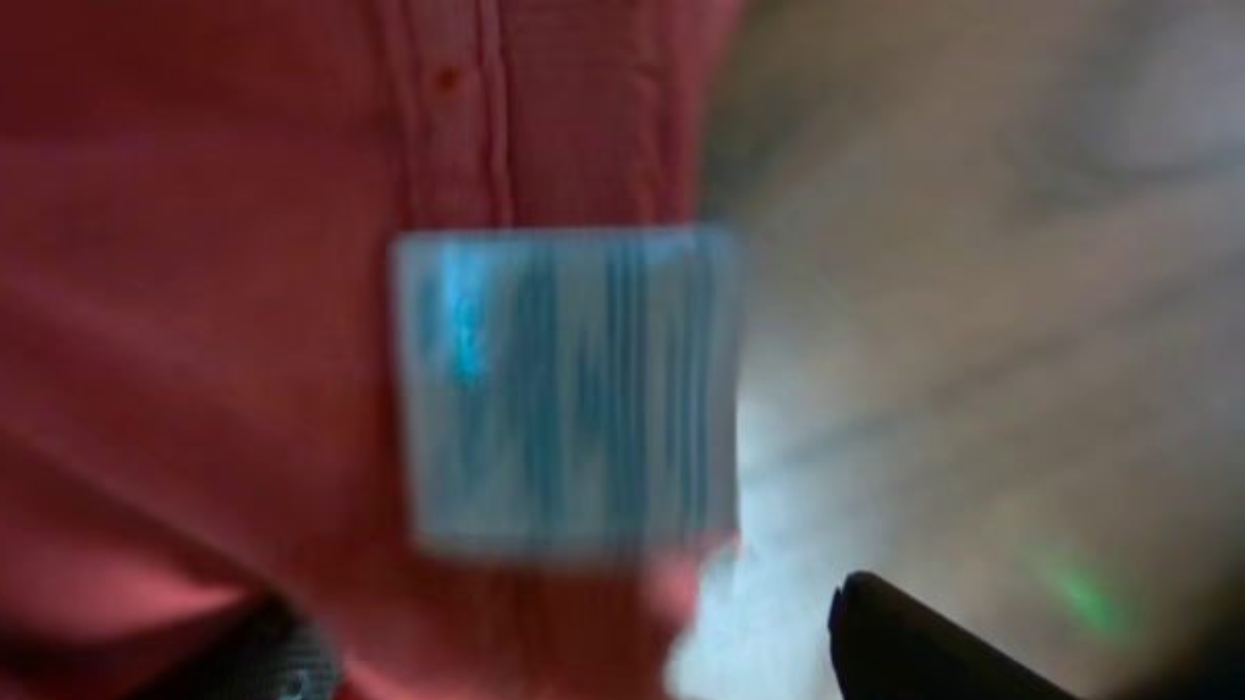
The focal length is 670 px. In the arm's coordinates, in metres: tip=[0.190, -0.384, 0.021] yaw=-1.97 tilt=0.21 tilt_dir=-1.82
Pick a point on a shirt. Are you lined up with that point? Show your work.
Shirt: at (193, 151)
Going straight down, the gripper lands at: (551, 489)
Gap right in the image ≈ -0.050 m
Gap up in the image ≈ 0.058 m
Image right, in the arm's axes = (cos(yaw), sin(yaw)) = (cos(-1.97), sin(-1.97)) = (-0.389, -0.921)
Image up, in the arm's axes = (-sin(yaw), cos(yaw)) = (0.921, -0.389)
Move = gap right * image right + gap up * image up = -0.050 * (-0.389, -0.921) + 0.058 * (0.921, -0.389) = (0.073, 0.023) m
New position = tip + move = (0.190, -0.384) + (0.073, 0.023) = (0.263, -0.361) m
Distance to move = sqrt(0.073^2 + 0.023^2) = 0.077 m
Lined up (within 0.02 m)? 0.077 >= 0.02, so no
